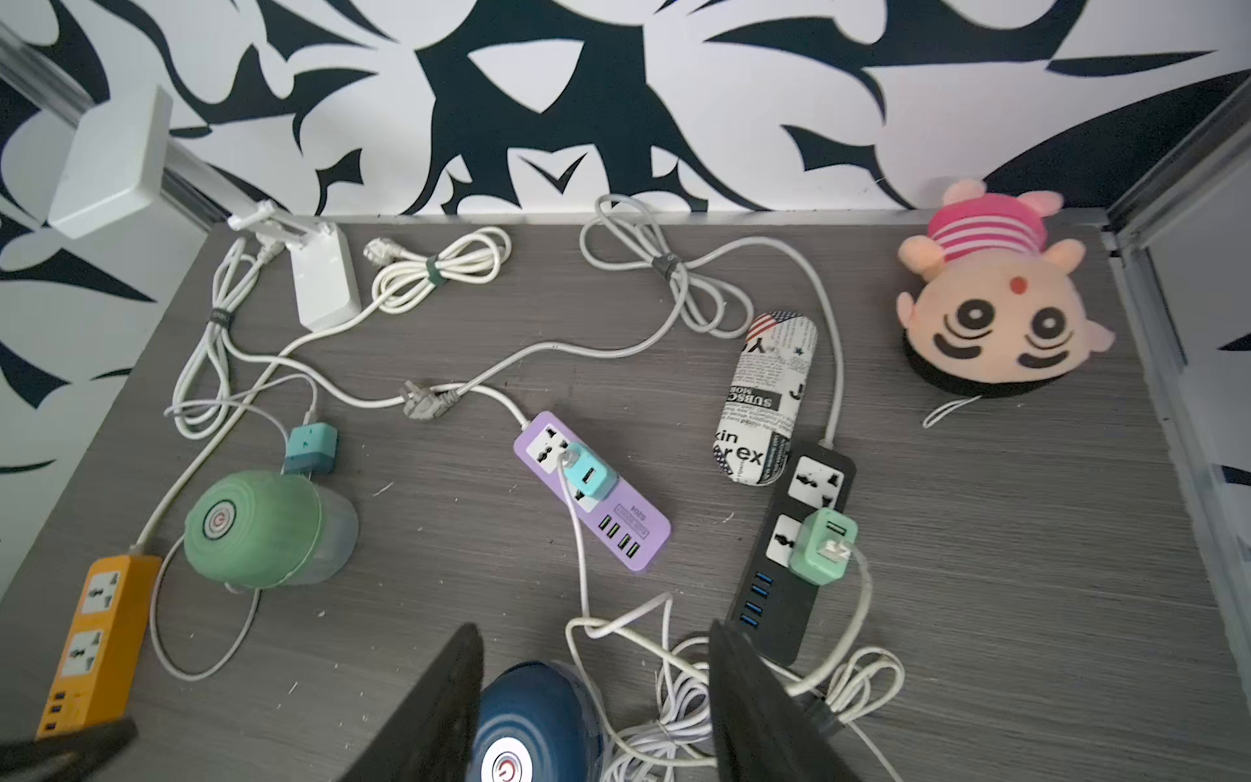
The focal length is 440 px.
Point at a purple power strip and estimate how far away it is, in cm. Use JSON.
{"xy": [631, 517], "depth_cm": 36.3}
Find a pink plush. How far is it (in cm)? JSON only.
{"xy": [996, 326], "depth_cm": 32.2}
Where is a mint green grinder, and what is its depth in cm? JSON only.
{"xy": [256, 527], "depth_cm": 33.3}
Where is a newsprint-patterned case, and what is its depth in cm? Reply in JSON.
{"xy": [767, 399], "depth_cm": 37.4}
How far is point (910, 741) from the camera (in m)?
0.304
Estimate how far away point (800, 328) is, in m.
0.400
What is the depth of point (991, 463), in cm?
36.1
